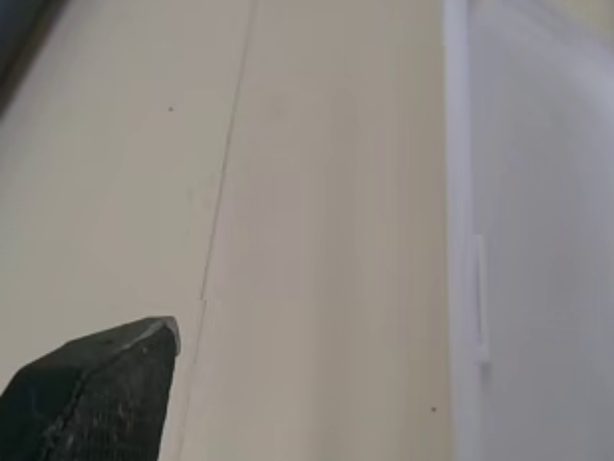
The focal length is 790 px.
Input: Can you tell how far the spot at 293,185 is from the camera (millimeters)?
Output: 326 mm.
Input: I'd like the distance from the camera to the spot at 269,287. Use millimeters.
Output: 311 mm.
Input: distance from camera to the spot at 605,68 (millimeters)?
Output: 239 mm.
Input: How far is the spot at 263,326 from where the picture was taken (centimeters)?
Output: 30.4 cm.
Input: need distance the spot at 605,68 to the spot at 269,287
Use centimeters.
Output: 14.8 cm.
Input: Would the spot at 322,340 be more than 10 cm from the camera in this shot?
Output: Yep.
